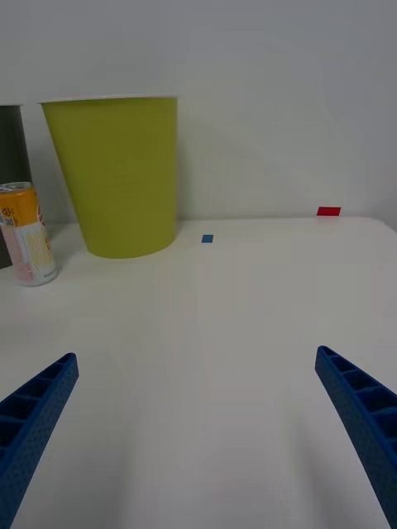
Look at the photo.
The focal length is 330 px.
Q1. Before I pick it up, is the light green bin @ x=120, y=176 wider than 8.6 centimeters? Answer yes or no.
A1. Yes

